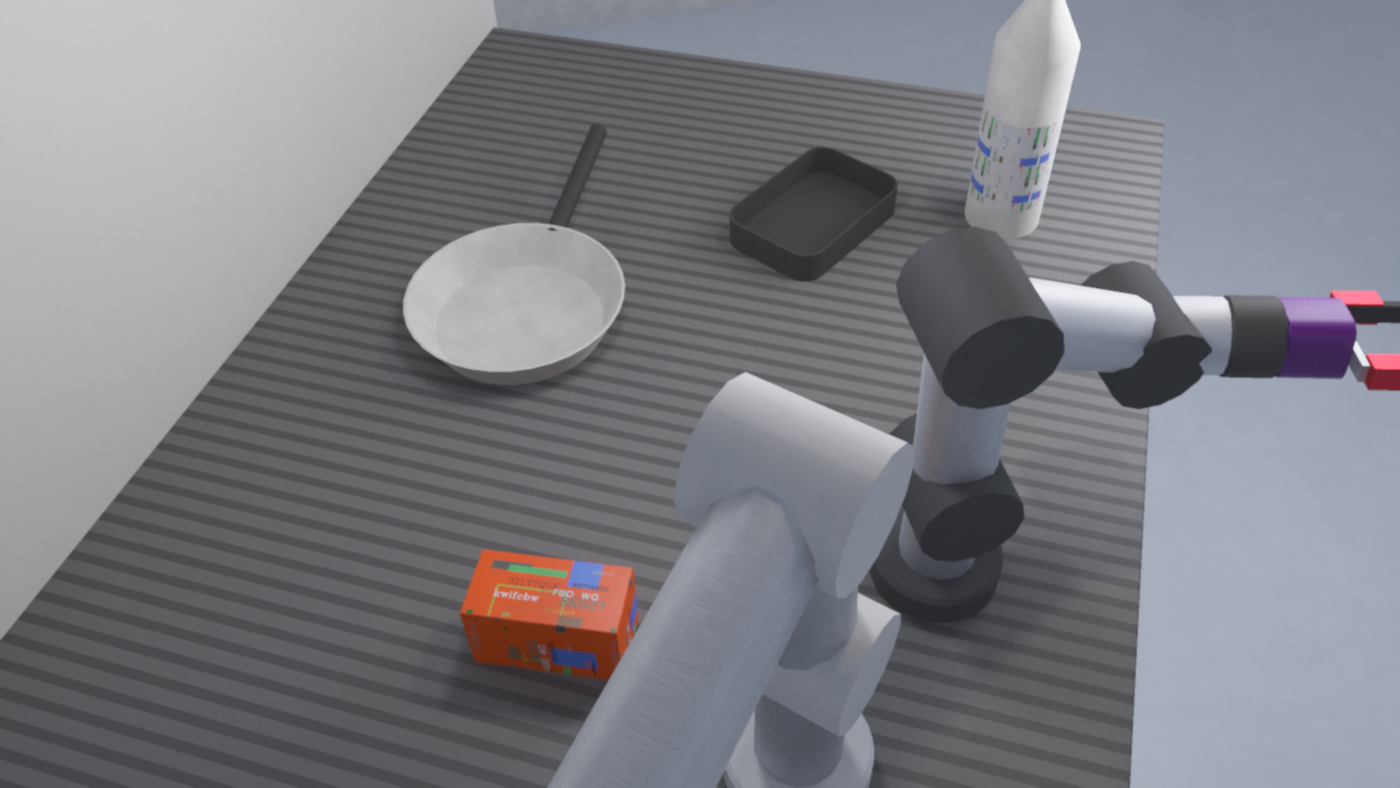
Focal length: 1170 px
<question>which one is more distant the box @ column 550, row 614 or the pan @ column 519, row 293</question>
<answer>The pan.</answer>
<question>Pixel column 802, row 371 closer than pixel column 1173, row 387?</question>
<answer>No.</answer>
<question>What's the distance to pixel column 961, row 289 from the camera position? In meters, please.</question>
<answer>0.80 m.</answer>
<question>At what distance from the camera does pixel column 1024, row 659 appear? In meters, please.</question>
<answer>1.00 m.</answer>
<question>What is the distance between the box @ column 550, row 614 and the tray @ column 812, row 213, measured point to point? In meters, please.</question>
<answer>0.67 m.</answer>
